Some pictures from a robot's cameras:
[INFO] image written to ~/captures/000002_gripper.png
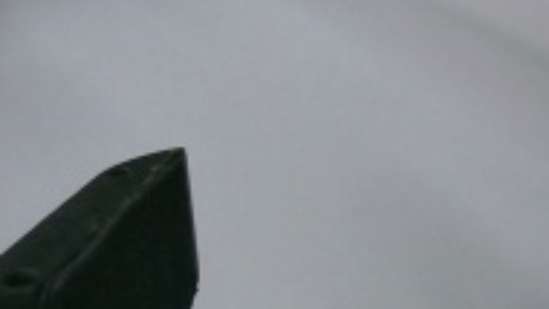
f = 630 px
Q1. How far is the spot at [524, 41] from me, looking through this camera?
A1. Estimated at 21.8 cm.

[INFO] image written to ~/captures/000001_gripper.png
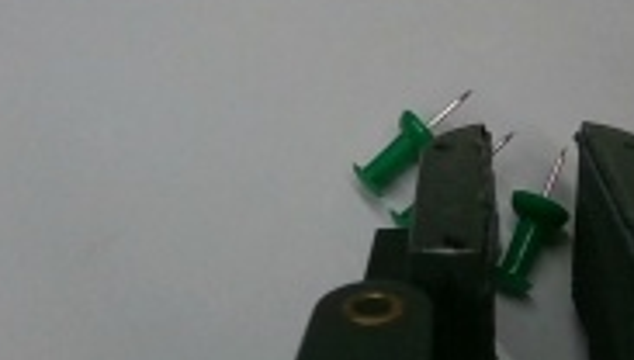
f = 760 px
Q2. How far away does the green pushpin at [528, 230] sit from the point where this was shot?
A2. Around 10.3 cm.

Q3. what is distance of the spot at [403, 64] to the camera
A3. About 13.0 cm from the camera.

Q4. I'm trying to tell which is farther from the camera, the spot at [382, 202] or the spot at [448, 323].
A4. It would be the spot at [382, 202].

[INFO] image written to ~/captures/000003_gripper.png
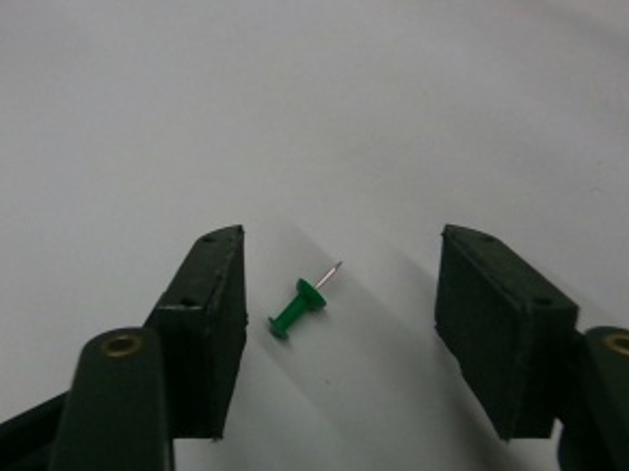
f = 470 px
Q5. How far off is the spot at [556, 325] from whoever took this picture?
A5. 6.7 cm.

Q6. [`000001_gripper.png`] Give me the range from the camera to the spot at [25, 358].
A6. It's roughly 12.7 cm from the lens.

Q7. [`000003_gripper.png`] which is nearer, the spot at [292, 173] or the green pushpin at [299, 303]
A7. The green pushpin at [299, 303] is closer.

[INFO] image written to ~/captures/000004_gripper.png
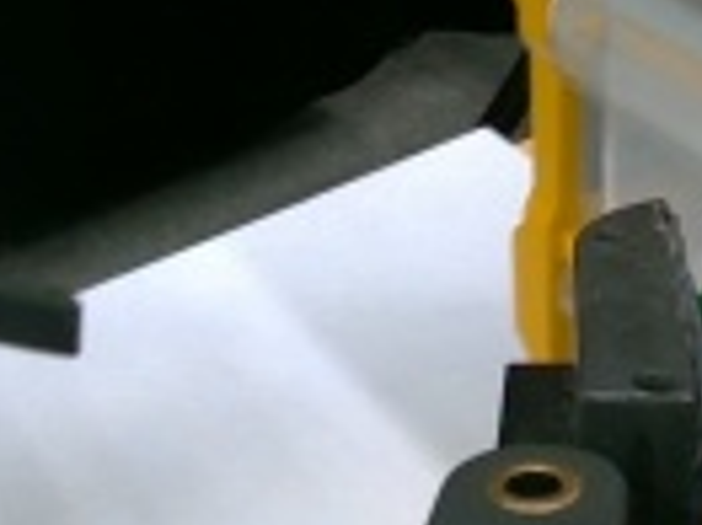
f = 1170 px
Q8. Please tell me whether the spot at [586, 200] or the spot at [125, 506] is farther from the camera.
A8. The spot at [125, 506] is further.

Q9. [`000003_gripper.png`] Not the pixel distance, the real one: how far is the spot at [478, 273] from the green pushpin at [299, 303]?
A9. About 4.7 cm.

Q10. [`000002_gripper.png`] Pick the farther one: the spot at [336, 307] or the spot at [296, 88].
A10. the spot at [296, 88]

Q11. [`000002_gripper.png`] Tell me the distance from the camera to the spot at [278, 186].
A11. I'd estimate 21.1 cm.

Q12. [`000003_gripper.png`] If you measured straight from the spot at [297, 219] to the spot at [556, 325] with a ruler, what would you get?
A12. 7.4 cm or so.

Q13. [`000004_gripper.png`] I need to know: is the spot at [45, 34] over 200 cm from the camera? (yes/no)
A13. No.

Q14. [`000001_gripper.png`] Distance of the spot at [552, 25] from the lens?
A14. Somewhere near 12.5 cm.

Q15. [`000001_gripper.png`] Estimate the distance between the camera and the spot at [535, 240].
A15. 10.6 cm.

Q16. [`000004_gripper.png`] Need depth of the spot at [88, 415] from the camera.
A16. Estimated at 55.8 cm.

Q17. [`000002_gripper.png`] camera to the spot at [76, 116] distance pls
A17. Approximately 26.3 cm.

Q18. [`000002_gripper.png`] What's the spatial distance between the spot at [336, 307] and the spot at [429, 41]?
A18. Close to 11.0 cm.

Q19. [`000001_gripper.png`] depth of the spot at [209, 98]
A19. 13.8 cm, roughly.

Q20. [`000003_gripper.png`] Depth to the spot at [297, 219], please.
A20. Maybe 12.8 cm.

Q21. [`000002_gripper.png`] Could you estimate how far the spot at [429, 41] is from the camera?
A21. Looks like 23.2 cm.

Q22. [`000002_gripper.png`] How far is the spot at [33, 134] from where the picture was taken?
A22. I'd estimate 26.3 cm.

